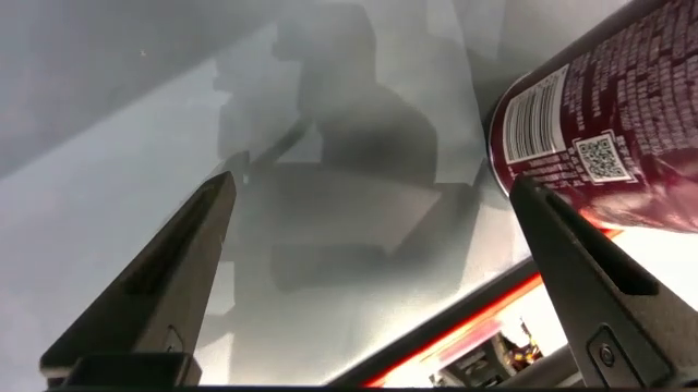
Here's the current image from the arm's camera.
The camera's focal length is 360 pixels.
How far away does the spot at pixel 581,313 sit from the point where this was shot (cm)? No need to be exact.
9 cm
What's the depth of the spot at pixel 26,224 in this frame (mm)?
147 mm
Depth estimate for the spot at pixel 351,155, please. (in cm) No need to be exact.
15 cm
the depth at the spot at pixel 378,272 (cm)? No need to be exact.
15 cm
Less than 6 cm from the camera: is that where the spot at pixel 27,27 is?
No
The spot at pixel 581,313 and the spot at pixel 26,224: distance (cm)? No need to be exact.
20 cm
